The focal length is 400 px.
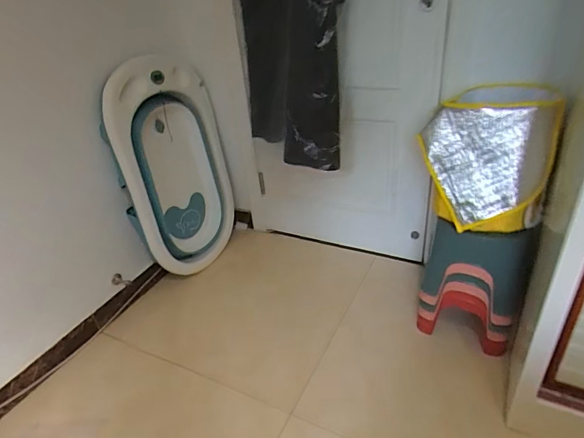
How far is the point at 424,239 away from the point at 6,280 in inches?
54.11

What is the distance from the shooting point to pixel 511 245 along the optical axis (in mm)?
1054

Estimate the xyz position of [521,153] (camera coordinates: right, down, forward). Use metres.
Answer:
(0.525, -0.150, 0.925)

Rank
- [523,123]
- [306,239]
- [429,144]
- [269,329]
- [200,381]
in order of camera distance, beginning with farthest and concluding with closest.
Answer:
[306,239] → [269,329] → [200,381] → [429,144] → [523,123]

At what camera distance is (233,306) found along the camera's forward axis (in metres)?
1.500

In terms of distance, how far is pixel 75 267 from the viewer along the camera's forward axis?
1.359 meters

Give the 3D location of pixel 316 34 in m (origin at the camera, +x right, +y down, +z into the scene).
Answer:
(0.066, -0.506, 1.105)

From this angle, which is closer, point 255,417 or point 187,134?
point 255,417

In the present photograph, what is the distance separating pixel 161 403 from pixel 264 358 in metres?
0.336

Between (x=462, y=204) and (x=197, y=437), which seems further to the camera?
(x=197, y=437)

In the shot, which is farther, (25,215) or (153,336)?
(153,336)

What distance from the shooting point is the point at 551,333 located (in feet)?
2.860

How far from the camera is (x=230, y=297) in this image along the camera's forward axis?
1.528 metres

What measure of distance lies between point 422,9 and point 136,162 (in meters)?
1.015

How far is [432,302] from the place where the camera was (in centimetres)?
119.1

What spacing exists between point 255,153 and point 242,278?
0.489 m

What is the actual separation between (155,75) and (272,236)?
775mm

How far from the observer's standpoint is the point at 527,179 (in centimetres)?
94.9

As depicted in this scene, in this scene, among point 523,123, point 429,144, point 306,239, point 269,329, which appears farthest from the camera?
point 306,239

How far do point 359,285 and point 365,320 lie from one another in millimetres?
147

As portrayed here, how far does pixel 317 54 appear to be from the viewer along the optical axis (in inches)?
44.95

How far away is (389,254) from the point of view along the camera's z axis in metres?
1.557

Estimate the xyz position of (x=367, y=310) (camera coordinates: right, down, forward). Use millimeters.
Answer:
(260, 316, 1393)
